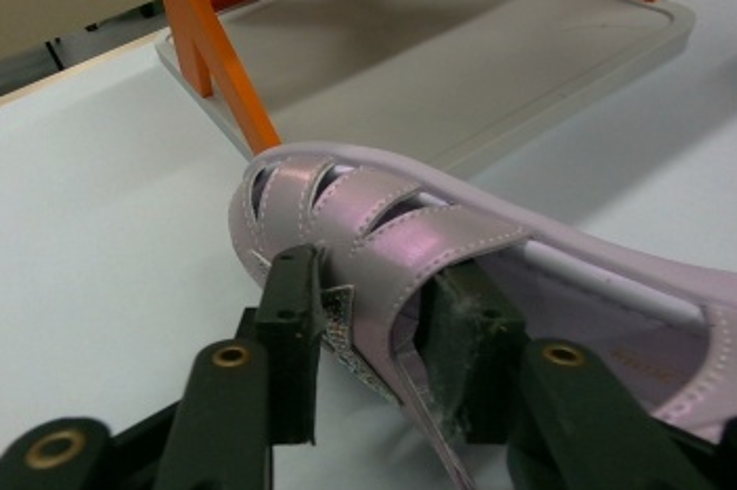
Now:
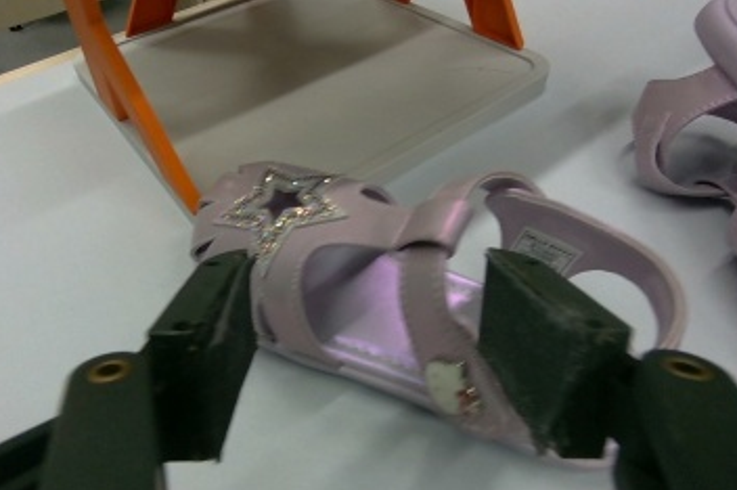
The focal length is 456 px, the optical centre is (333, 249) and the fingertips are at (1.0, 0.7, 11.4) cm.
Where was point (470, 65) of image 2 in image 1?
[590, 23]
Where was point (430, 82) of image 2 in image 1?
[545, 44]
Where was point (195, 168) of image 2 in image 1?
[287, 142]
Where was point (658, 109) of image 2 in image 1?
out of view
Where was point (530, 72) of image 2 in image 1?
[669, 26]
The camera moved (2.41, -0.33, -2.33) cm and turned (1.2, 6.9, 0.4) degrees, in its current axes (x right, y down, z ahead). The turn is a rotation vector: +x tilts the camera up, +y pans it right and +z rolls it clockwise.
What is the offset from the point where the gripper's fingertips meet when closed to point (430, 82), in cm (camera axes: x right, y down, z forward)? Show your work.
Match in image 1: (545, 44)
Lens distortion: small
Without the rotation = (545, 44) rotated by (-1.2, -6.9, -0.4) degrees = (479, 63)
Shift in x = 479 - 430 = 49 px
Pixels from centre = 479 - 333 = 146 px
Depth = (focal length * move right - pixels from centre * move ahead) / shift = (456 * 2.41 - 146 * (-2.33)) / 49 = (1098.96 - (-340.18)) / 49 = 1439.14 / 49 = 29.4 cm
Right of the camera = (x - centre x) * depth / focal length = (430 - 333) * 29.4 / 456 = 6.3 cm
Down from the camera = (y - centre y) * depth / focal length = (82 - 249) * 29.4 / 456 = -10.8 cm
From the fingertips = (right, down, depth) - fingertips = (6.3, -10.8, 29.4) - (1.0, 0.7, 11.4) = (5.3, -11.5, 18.0) cm
Is that point where the fingertips would close? no
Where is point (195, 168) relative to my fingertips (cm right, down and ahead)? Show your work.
Match in image 1: (287, 142)
Lens distortion: small
Without the rotation = (287, 142) rotated by (-1.2, -6.9, -0.4) degrees = (230, 151)
Shift in x = 230 - 195 = 35 px
Pixels from centre = 230 - 333 = -103 px
Depth = (focal length * move right - pixels from centre * move ahead) / shift = (456 * 2.41 - (-103) * (-2.33)) / 35 = (1098.96 - 239.99) / 35 = 858.97 / 35 = 24.5 cm
Right of the camera = (x - centre x) * depth / focal length = (195 - 333) * 24.5 / 456 = -7.4 cm
Down from the camera = (y - centre y) * depth / focal length = (168 - 249) * 24.5 / 456 = -4.4 cm
From the fingertips = (right, down, depth) - fingertips = (-7.4, -4.4, 24.5) - (1.0, 0.7, 11.4) = (-8.4, -5.1, 13.1) cm
Is that point where the fingertips would close? no
